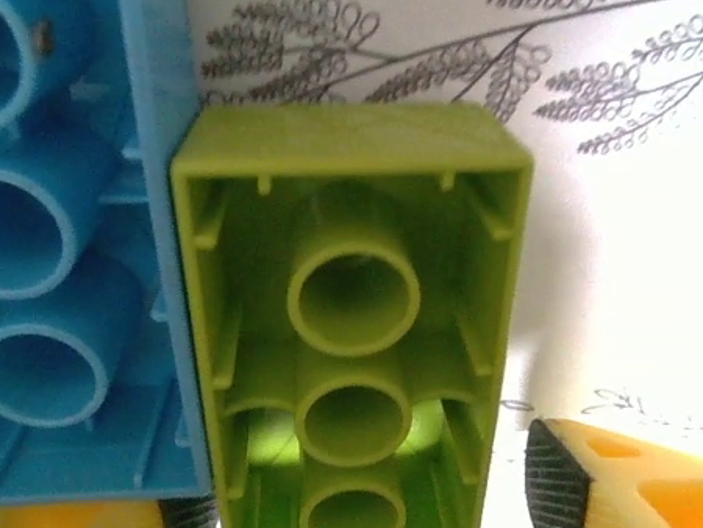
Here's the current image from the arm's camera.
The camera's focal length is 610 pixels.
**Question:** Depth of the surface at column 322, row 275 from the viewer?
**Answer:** 6.9 cm

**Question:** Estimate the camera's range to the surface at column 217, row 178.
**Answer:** 6.1 cm

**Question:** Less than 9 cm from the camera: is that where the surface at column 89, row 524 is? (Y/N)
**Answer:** Y

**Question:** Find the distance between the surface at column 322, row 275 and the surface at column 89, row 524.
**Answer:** 3.7 cm

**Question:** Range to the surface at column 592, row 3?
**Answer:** 6.8 cm

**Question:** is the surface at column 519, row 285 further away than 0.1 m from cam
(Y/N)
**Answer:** N

